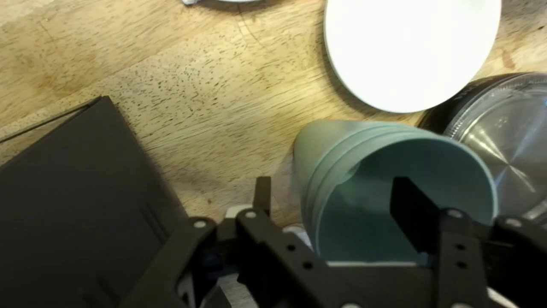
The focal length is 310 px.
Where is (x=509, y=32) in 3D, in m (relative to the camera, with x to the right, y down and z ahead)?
(0.212, -0.112, 0.284)

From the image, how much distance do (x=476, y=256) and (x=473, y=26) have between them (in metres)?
0.240

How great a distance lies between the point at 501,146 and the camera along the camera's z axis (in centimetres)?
26.3

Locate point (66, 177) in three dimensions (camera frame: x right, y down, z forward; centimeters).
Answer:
(-10.2, 1.0, 15.2)

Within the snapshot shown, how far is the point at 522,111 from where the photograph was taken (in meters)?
0.252

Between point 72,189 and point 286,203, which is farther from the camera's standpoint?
point 286,203

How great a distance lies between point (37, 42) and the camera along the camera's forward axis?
0.248m

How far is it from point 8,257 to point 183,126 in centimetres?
18.1

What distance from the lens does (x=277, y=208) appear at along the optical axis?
0.315m

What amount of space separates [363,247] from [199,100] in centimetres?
17.9

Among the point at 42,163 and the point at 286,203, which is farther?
the point at 286,203

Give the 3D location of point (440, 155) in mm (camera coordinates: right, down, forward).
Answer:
(93, 0, 176)

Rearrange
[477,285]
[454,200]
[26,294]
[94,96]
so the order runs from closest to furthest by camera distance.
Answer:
[477,285], [26,294], [454,200], [94,96]

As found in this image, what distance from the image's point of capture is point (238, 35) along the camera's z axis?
26.2cm

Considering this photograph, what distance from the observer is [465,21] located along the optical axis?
0.259m

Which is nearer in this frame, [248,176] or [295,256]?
[295,256]

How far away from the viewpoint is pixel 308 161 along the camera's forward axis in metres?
0.191

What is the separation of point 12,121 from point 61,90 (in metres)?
0.050

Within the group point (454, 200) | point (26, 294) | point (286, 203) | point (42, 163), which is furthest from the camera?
point (286, 203)

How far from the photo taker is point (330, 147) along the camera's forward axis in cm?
17.0

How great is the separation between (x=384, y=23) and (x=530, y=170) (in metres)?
0.179

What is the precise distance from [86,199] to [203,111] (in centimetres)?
13.7

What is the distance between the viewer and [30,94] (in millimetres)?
259
